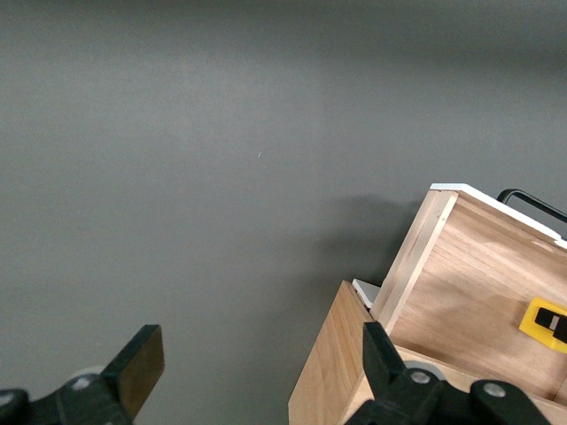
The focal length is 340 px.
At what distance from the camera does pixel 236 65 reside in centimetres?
52.8

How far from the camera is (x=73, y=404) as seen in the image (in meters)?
0.095

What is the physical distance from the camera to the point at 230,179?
559 millimetres

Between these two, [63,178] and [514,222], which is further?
[63,178]

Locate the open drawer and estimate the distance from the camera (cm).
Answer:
[478, 283], 48.3 cm

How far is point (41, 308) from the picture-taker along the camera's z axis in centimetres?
58.8

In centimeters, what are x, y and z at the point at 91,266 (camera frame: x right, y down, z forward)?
(-33.0, 8.6, 57.8)

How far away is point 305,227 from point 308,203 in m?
0.042

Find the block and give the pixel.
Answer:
(546, 324)

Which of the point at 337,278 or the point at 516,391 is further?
the point at 337,278

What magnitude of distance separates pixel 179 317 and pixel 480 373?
19.06 inches

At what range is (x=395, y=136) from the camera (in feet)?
1.821

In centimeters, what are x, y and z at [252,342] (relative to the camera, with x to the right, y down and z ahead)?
(-5.9, 22.5, 61.2)

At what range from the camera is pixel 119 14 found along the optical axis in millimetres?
510

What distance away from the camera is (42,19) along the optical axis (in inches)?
20.03

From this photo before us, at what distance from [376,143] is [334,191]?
0.338 ft

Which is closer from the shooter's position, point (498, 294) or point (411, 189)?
point (498, 294)

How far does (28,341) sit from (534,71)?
37.88 inches

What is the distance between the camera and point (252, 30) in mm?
520
